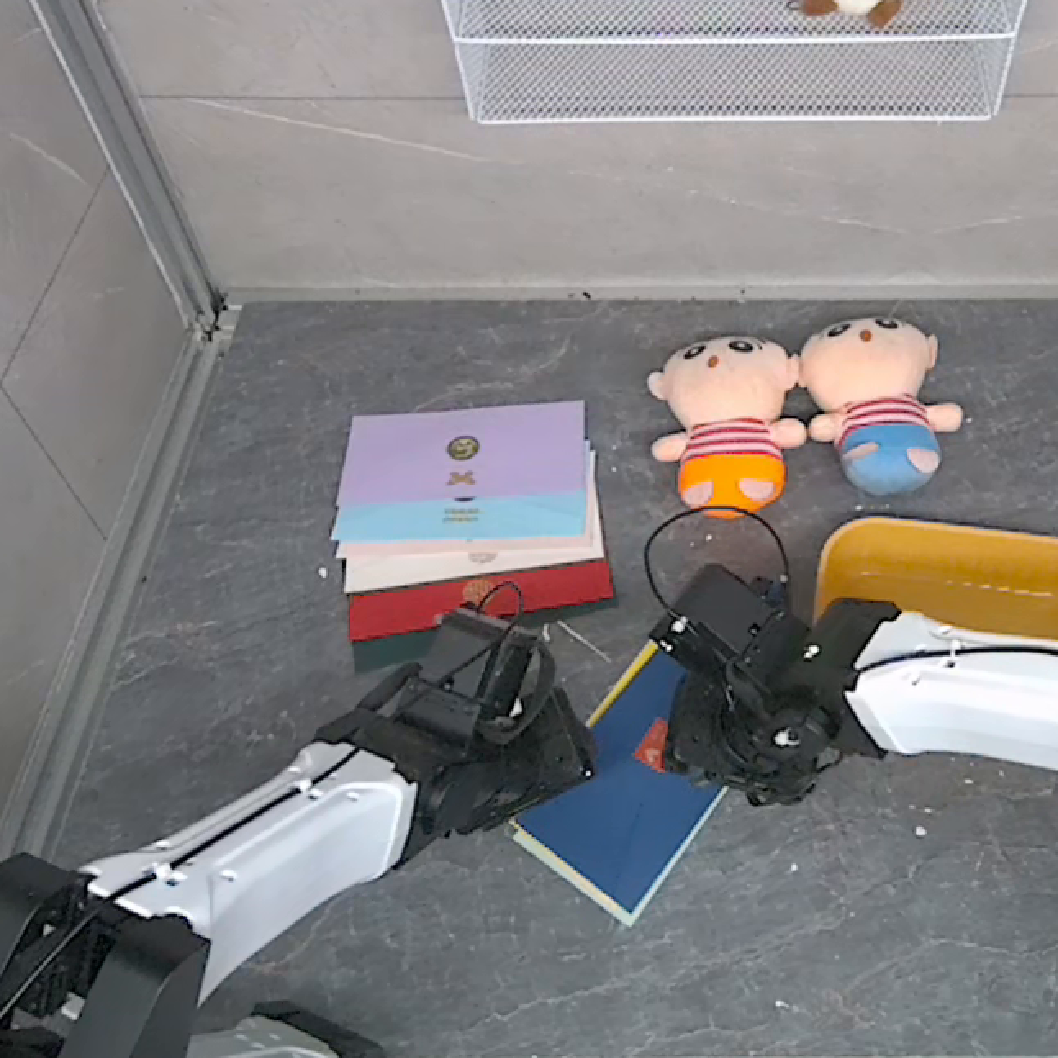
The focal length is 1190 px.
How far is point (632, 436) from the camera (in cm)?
111.3
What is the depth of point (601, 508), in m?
1.06
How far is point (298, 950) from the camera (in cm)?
83.3
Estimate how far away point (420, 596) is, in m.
1.00
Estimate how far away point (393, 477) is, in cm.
107.8
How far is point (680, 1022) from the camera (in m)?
0.80
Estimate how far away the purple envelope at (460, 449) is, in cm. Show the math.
Actual span ≈ 22.5 cm
Endpoints: (338, 457), (582, 441)
Span in the image = sqrt((582 - 338)^2 + (457 - 441)^2) = 245 px
Depth = focal length * actual span / span in the image = 1190 * 22.5 / 245 = 109.3 cm
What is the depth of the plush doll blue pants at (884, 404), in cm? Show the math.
Actual span ≈ 16.6 cm
Endpoints: (884, 313), (884, 495)
Span in the image = 495 - 313 = 182 px
Depth = focal length * actual span / span in the image = 1190 * 16.6 / 182 = 108.5 cm
